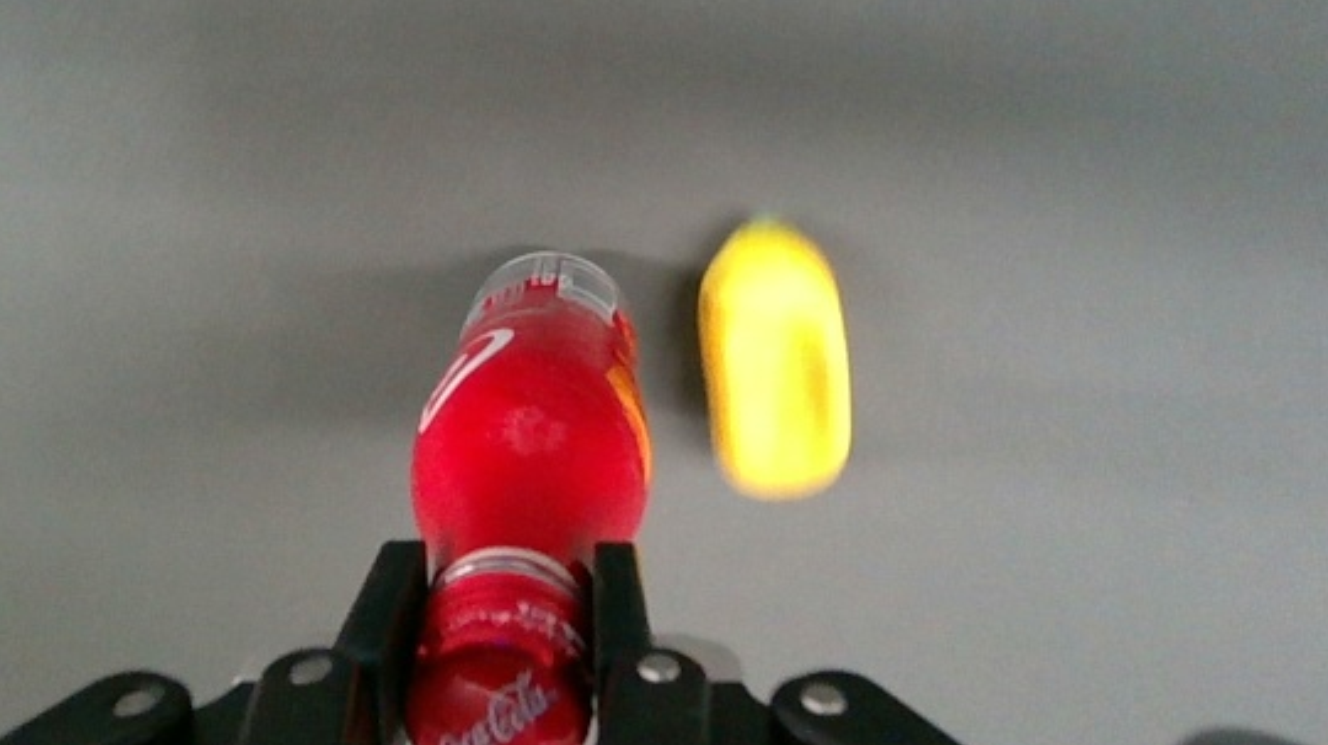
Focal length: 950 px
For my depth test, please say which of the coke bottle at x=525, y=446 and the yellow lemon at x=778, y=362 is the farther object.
The yellow lemon.

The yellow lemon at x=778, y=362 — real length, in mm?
87 mm.

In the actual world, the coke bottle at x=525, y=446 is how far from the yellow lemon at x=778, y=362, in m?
0.126 m.

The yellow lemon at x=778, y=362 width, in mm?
44 mm.

